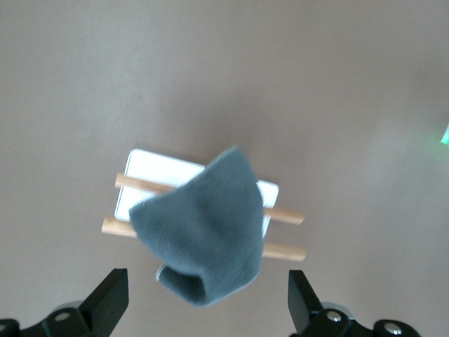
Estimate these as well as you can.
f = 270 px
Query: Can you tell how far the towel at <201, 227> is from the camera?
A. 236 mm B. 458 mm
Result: A
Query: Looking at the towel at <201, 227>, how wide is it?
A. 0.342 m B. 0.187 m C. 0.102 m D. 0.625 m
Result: C
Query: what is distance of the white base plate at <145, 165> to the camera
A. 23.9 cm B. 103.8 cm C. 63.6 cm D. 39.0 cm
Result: D
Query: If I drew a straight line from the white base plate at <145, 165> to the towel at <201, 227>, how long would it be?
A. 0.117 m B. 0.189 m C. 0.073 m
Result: B
